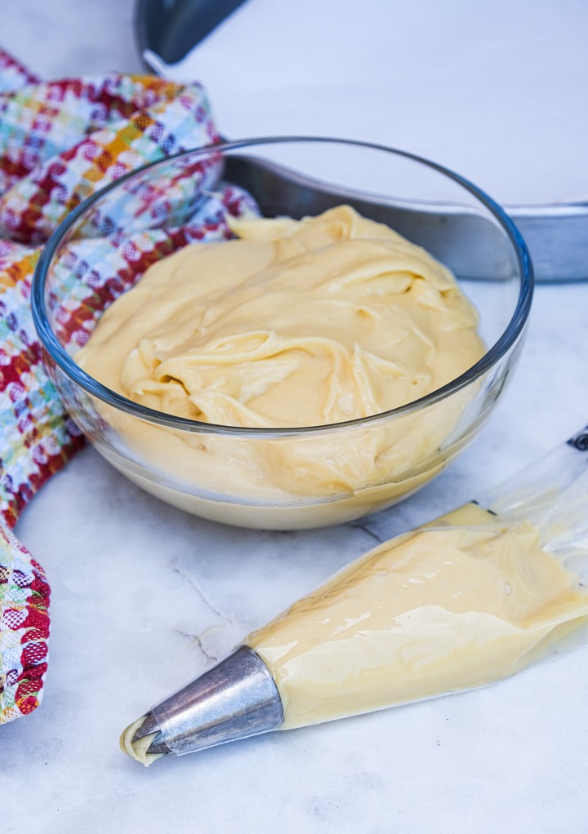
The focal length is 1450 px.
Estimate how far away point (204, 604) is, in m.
0.531
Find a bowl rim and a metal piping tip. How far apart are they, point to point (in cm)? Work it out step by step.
Bowl rim: at (281, 431), depth ≈ 48.0 cm
Metal piping tip: at (209, 711), depth ≈ 47.0 cm
Offset in the image plane ≈ 9.3 cm
Depth offset = 48.0 − 47.0 = 1.0 cm
Total distance = √(offset in the image plane² + depth offset²) = √(9.3² + 1.0²) = 9.4 cm
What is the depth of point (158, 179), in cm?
62.7
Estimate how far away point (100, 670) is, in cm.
51.1
